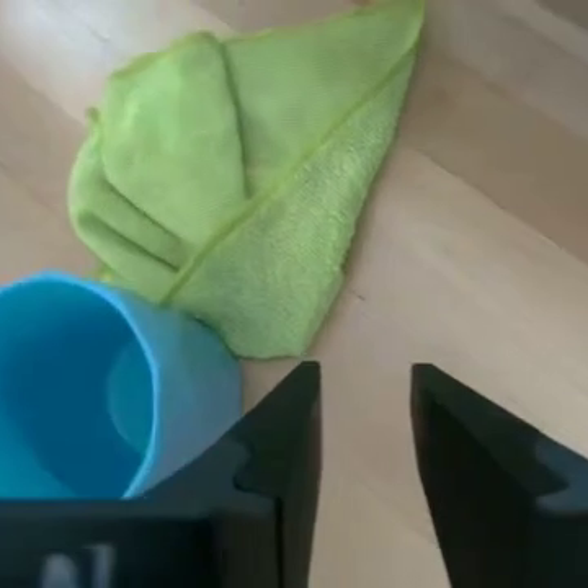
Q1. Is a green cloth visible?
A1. yes

